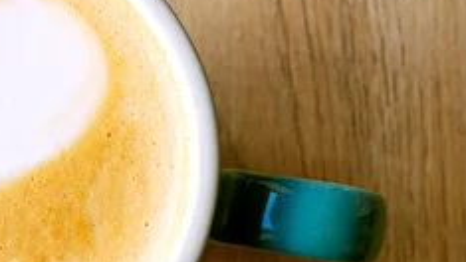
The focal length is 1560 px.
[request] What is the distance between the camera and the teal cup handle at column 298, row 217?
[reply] approx. 28.3 centimeters
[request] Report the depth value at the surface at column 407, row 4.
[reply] approx. 32.1 centimeters
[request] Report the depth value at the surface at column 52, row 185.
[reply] approx. 28.7 centimeters
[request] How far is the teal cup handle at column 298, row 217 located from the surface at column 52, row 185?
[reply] approx. 4.5 centimeters
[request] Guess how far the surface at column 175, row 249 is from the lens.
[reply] approx. 28.3 centimeters
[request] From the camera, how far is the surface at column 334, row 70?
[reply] approx. 32.1 centimeters
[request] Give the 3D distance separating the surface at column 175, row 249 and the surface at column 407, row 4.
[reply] approx. 7.8 centimeters
